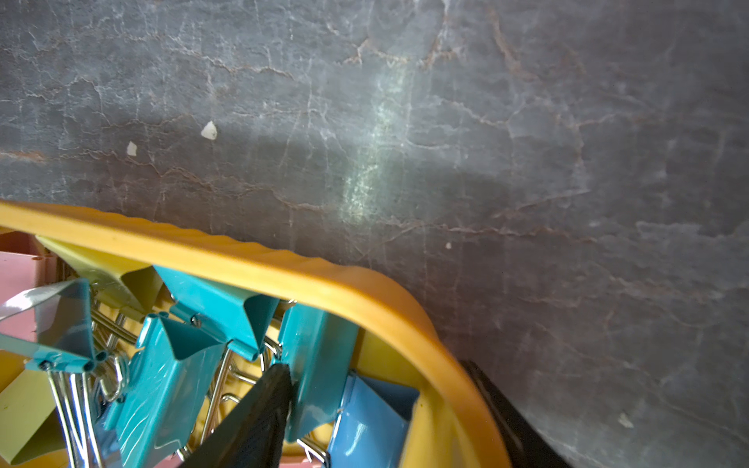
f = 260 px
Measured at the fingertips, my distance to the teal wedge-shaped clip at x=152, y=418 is 9 cm.
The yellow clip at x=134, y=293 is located 12 cm from the end effector's fingertips.
